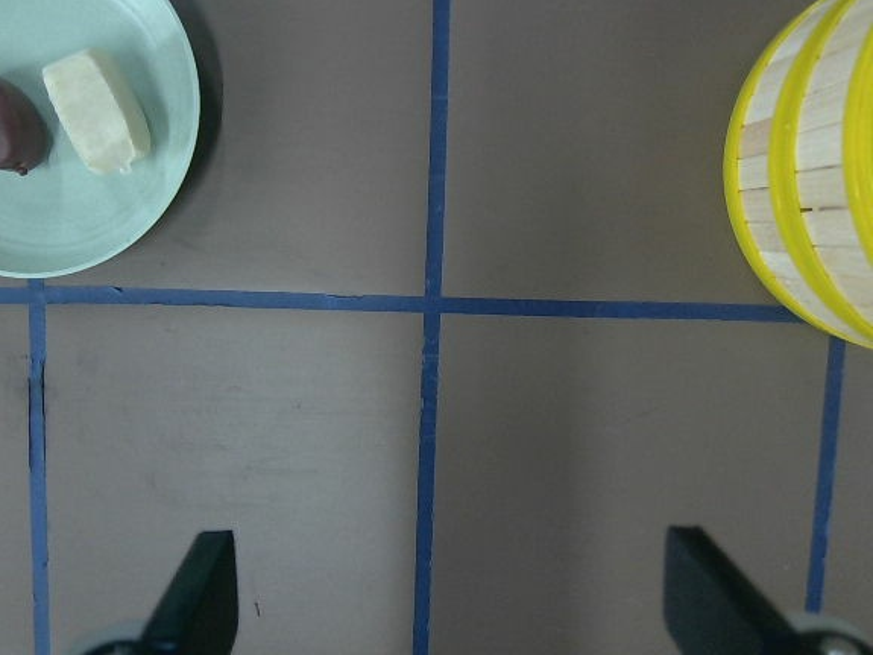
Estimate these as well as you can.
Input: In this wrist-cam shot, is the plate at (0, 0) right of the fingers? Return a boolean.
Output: false
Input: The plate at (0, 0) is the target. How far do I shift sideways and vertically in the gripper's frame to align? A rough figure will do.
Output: left by 10 in; up by 8 in
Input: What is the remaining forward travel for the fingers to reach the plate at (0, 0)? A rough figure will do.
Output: about 11 in
